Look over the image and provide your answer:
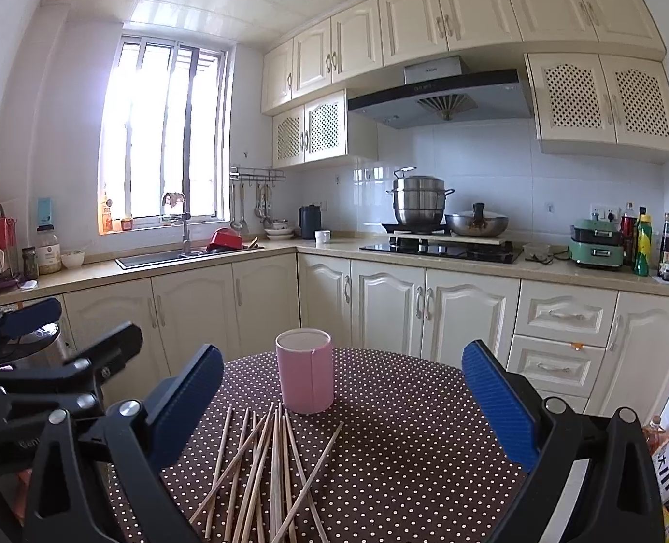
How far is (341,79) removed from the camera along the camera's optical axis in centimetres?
150.2

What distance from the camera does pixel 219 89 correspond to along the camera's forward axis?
186.0cm

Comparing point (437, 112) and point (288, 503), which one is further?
point (437, 112)

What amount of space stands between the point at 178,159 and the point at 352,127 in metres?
1.195

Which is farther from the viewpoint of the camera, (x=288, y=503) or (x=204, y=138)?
(x=204, y=138)

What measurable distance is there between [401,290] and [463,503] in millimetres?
1131

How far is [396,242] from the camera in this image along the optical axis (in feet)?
5.163

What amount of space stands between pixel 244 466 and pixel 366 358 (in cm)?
33.1

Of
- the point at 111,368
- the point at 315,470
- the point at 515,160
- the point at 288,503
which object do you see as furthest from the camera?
the point at 515,160

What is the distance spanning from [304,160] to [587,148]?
176.3cm

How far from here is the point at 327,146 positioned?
5.969 feet

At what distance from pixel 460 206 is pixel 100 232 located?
2144 mm

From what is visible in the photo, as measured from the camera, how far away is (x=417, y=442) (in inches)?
13.13

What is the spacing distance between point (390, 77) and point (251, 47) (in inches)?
50.90

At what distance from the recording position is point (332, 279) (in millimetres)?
1610

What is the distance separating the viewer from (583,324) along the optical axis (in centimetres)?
79.8

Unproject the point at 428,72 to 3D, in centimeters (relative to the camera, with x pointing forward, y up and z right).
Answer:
(119.3, 99.2, 46.5)

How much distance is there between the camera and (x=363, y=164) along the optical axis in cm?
203.4

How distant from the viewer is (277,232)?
6.955ft

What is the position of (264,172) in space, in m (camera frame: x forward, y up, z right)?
(2.174, 0.759, -0.543)

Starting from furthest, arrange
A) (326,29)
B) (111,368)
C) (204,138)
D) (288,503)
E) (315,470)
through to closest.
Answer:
(204,138) → (326,29) → (315,470) → (288,503) → (111,368)

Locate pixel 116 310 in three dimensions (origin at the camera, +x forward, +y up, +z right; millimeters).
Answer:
(1015, -175, -926)
